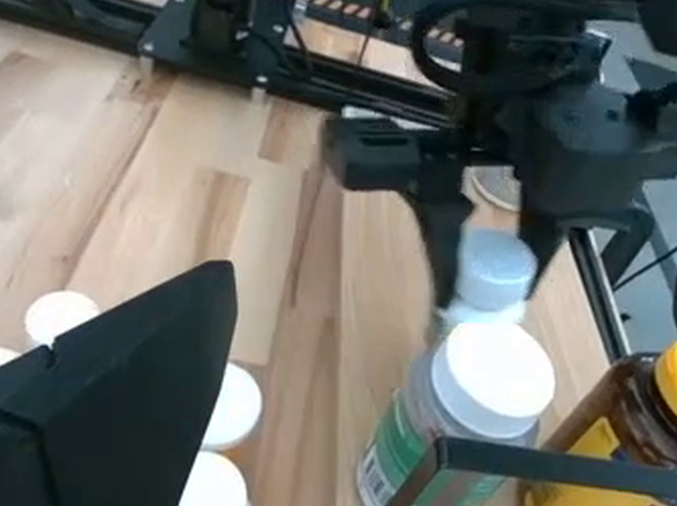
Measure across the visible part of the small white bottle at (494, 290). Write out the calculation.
Actual size ≈ 3.7 cm
Endpoints: (457, 281), (525, 299)
Size in pixels = √((525 - 457)² + (299 - 281)²) = 70 px
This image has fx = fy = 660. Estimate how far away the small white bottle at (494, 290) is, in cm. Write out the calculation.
Distance = focal length × actual size / size in pixels = 660 × 3.7 / 70 = 34.9 cm
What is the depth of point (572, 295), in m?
0.515
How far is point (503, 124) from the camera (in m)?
0.296
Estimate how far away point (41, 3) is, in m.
0.598
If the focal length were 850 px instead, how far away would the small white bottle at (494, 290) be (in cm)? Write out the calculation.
Distance = focal length × actual size / size in pixels = 850 × 3.7 / 70 = 44.9 cm
